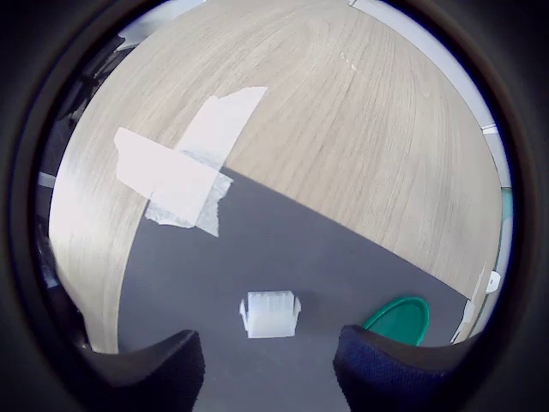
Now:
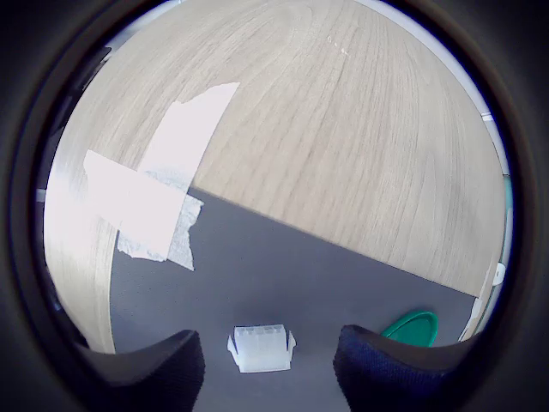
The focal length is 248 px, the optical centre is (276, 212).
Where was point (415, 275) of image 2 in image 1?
[406, 260]
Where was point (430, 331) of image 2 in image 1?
[421, 320]
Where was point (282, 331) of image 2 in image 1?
[290, 295]
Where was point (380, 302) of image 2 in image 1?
[374, 280]
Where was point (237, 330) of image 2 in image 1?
[250, 293]
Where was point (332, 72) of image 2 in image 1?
[342, 85]
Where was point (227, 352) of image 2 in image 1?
[239, 316]
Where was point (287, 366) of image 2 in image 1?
[292, 333]
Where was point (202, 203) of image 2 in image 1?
[232, 180]
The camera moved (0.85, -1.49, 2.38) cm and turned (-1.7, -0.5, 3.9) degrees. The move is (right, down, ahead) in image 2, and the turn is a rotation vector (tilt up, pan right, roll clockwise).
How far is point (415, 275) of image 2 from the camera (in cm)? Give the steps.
Same point in image 1: (406, 260)
Lens distortion: too large to triangulate
Depth by eye ≈ 11.7 cm
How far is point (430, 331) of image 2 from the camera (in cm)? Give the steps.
Same point in image 1: (421, 320)
Lens distortion: too large to triangulate
Depth by eye ≈ 11.6 cm
